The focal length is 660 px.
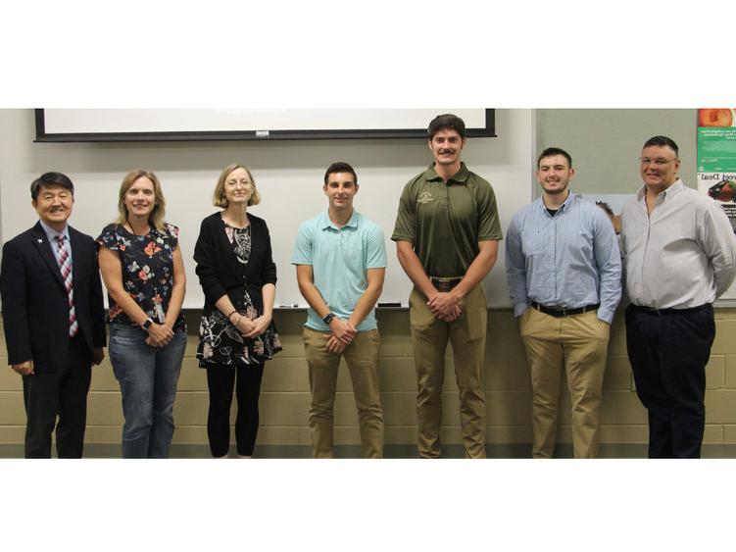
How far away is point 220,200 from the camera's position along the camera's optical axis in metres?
3.38

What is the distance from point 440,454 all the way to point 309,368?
924mm

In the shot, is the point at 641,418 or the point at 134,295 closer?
the point at 134,295

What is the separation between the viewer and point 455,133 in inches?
131

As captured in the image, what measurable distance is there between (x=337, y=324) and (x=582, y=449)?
4.67 ft

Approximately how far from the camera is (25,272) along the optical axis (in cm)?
295

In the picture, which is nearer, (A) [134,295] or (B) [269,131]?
(A) [134,295]

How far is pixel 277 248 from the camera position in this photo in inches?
148

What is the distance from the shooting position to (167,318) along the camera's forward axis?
3.14 m

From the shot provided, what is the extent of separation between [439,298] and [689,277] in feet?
3.97

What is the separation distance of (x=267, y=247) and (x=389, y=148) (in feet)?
2.98

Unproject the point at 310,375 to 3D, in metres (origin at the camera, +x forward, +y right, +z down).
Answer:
(3.39, -0.30, 0.51)

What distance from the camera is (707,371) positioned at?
12.3 feet

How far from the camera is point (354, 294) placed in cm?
329

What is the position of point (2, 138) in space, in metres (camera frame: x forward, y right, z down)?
(3.74, -2.08, -0.78)

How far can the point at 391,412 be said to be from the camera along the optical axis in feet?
12.5

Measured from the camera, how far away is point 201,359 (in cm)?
333

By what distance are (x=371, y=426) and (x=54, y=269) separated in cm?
171

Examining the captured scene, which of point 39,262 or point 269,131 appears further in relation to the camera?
point 269,131

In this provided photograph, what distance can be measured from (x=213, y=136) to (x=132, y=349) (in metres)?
1.28

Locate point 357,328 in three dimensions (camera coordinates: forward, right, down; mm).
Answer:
(3309, -54, 266)
